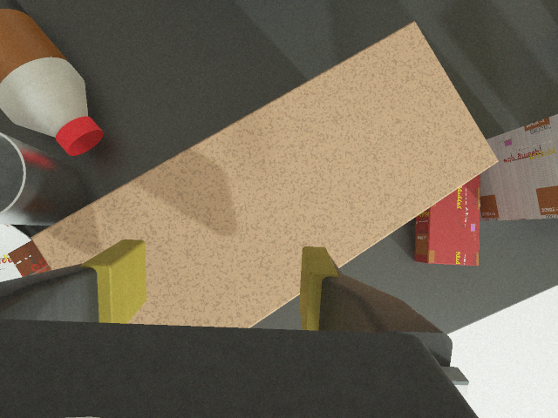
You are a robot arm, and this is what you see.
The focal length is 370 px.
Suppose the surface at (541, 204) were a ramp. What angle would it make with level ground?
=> 90 deg.
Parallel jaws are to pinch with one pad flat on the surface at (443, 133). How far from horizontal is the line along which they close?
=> 90 deg.
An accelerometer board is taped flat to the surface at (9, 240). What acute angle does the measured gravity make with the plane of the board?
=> 64 deg.
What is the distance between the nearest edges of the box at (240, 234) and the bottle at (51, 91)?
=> 0.068 meters.
